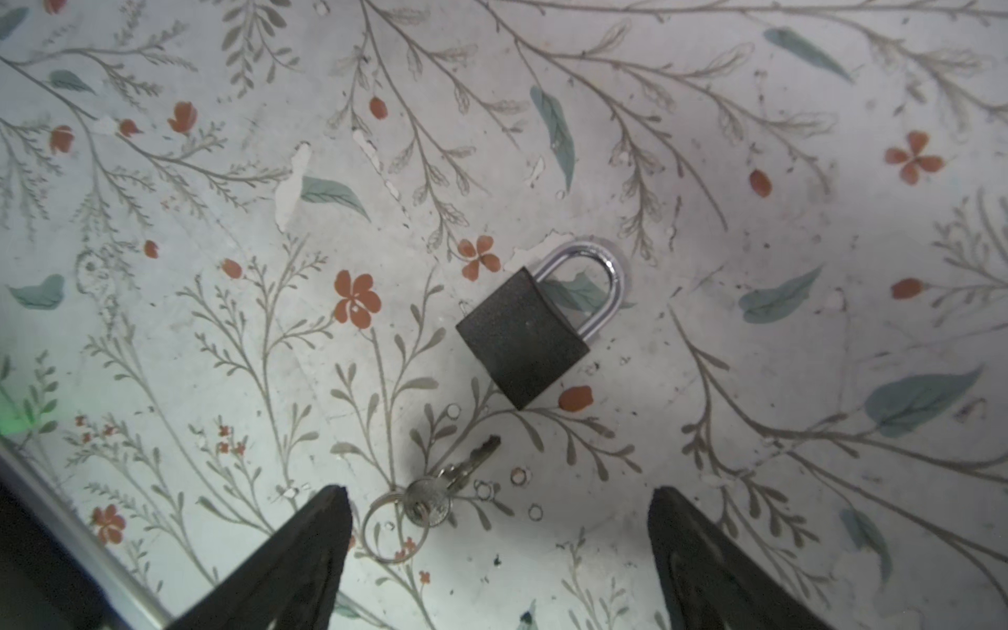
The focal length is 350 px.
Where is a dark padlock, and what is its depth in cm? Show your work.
Location: (516, 331)
Endpoints: (486, 368), (616, 259)
Size in the image = √((616 − 486)² + (368 − 259)²) = 170 px
Actual size ≈ 5.0 cm
Depth = focal length × actual size ÷ size in the image = 350 × 5.0 ÷ 170 = 10.3 cm
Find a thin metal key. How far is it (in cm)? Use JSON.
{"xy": [428, 495], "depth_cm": 11.9}
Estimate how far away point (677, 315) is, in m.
0.11
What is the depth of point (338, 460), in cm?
12.4
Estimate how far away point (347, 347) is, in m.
0.12
